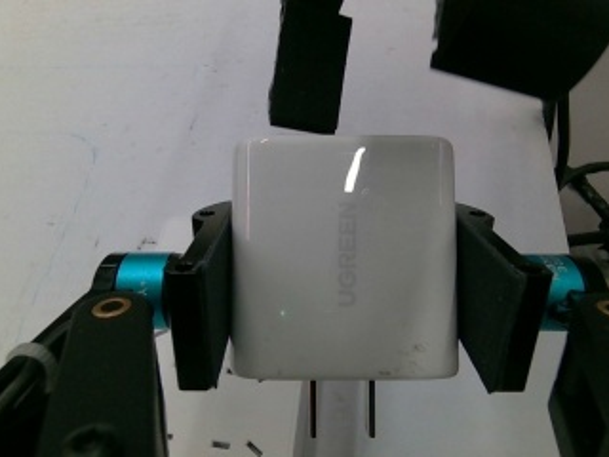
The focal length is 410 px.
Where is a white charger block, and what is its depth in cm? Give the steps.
Pixel: (343, 200)
Edge pixels: (344, 138), (344, 377)
Size in the image = 377 − 138 = 239 px
Physical size ≈ 4.5 cm
Distance = focal length × physical size ÷ size in the image = 410 × 4.5 ÷ 239 = 7.7 cm
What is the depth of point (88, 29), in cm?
36.4
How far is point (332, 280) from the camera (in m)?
0.08
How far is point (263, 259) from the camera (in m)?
0.08
